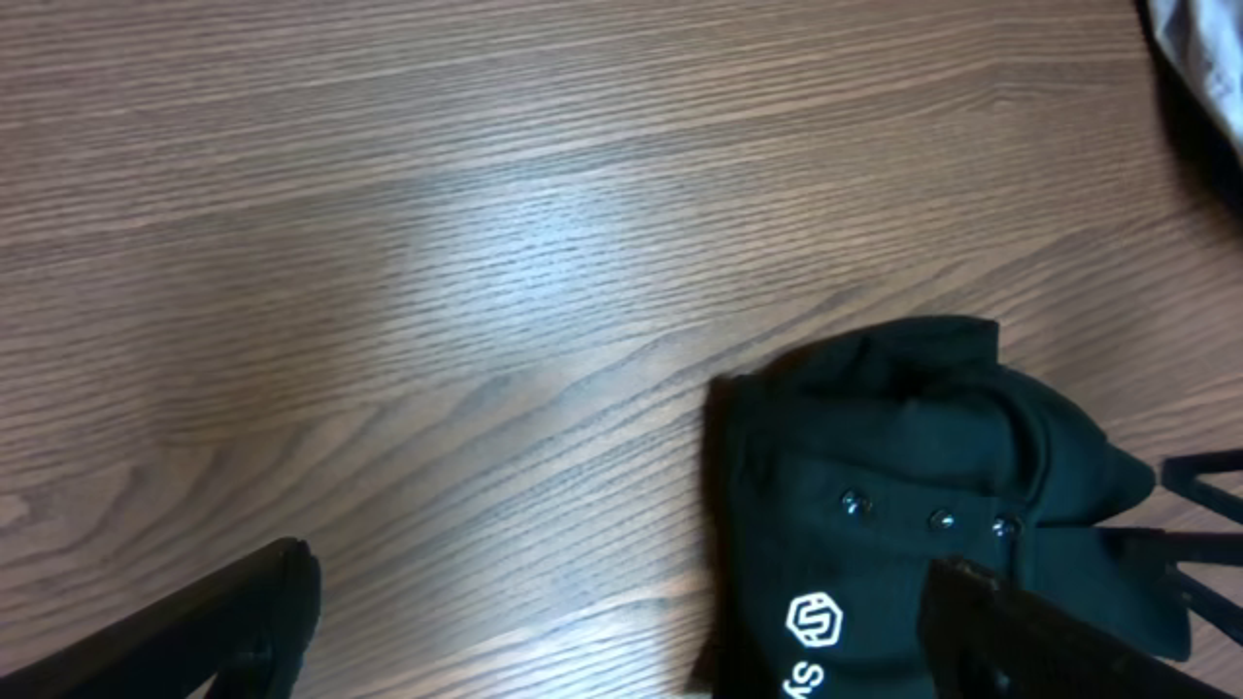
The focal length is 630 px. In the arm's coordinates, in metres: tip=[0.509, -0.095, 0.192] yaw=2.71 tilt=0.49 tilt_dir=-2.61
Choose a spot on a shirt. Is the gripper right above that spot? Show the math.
Shirt: at (913, 507)
Where the gripper would land: (494, 400)
Gap right in the picture ≈ 0.157 m
Gap up in the picture ≈ -0.038 m
Picture right, in the arm's axes = (cos(yaw), sin(yaw)) = (cos(2.71), sin(2.71)) = (-0.908, 0.418)
Picture up, in the arm's axes = (-sin(yaw), cos(yaw)) = (-0.418, -0.908)
Move = gap right × picture right + gap up × picture up = 0.157 × (-0.908, 0.418) + (-0.038) × (-0.418, -0.908) = (-0.127, 0.100) m
Goal = tip + move = (0.509, -0.095) + (-0.127, 0.100) = (0.382, 0.005) m
Distance to move = √((-0.127)² + 0.100²) = 0.162 m
Lined up (within 0.02 m)? 0.162 ≥ 0.02, so no
